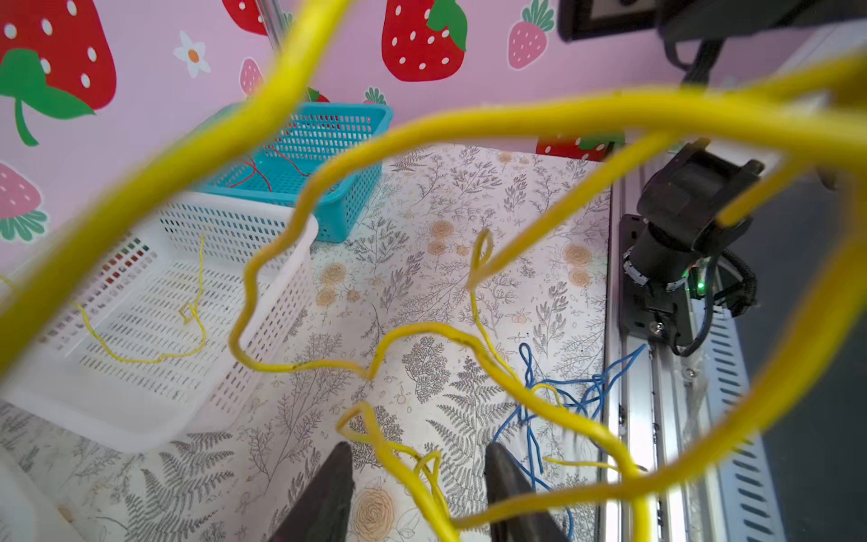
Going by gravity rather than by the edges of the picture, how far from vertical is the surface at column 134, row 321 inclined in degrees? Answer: 89
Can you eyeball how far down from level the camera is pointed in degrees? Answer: 49
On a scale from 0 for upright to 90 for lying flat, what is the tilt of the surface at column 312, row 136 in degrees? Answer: 14
